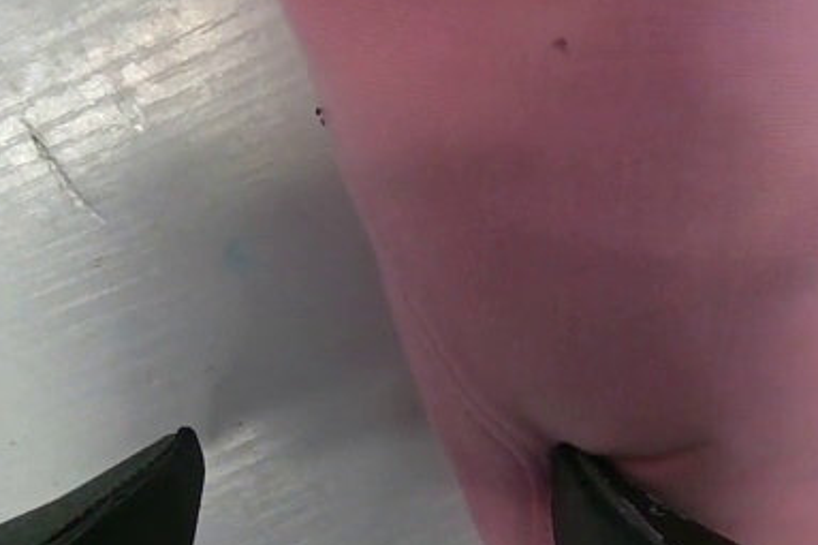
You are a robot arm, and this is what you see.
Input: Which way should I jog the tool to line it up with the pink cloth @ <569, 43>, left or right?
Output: Right.
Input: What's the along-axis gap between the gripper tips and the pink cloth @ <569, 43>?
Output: 0.044m.
